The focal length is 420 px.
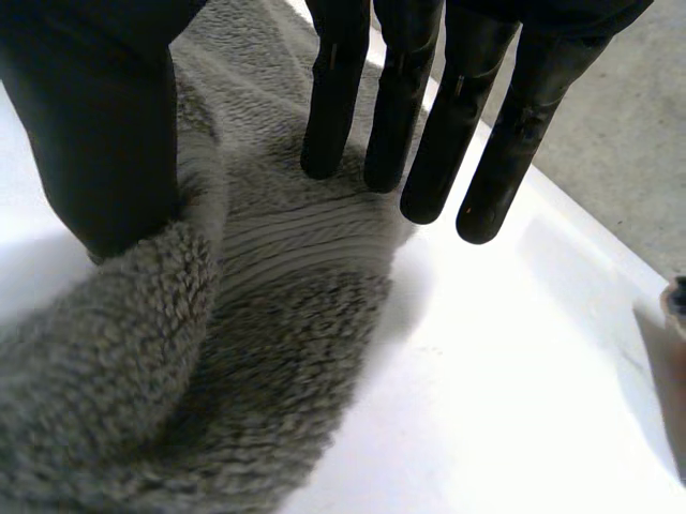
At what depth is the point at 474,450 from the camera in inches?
5.71

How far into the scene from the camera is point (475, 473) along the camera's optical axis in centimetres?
13.8

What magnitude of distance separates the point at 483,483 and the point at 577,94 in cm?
60.0

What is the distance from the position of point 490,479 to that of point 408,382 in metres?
0.040

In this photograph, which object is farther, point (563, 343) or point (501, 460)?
point (563, 343)

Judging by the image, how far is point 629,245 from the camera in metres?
0.591

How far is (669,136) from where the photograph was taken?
538 mm

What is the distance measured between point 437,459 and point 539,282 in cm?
19.0

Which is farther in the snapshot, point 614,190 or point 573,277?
point 614,190

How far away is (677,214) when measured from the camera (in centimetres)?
55.5

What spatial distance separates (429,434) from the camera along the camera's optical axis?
0.139 metres

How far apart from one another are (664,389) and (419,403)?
0.744 ft

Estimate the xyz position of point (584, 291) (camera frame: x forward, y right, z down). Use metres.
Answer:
(0.323, 0.189, 0.029)

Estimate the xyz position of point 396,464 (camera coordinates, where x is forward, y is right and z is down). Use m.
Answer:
(0.126, 0.017, 0.063)

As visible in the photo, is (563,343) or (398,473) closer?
(398,473)

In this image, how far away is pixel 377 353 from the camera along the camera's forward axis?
0.153 meters

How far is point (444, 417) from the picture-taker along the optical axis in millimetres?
148

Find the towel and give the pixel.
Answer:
(269, 278)
